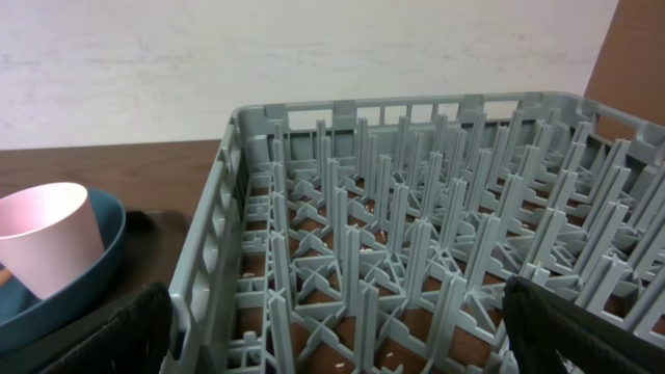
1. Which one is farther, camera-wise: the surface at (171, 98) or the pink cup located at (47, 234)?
I'd go with the surface at (171, 98).
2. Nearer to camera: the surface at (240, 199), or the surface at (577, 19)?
The surface at (240, 199) is the nearer one.
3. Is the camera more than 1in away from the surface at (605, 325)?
Yes.
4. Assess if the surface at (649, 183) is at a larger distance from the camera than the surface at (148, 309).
Yes.
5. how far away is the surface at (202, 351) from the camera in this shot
The camera is 7.8in from the surface at (202, 351).
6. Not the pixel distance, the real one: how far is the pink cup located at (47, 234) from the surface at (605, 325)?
That's roughly 12.6in.
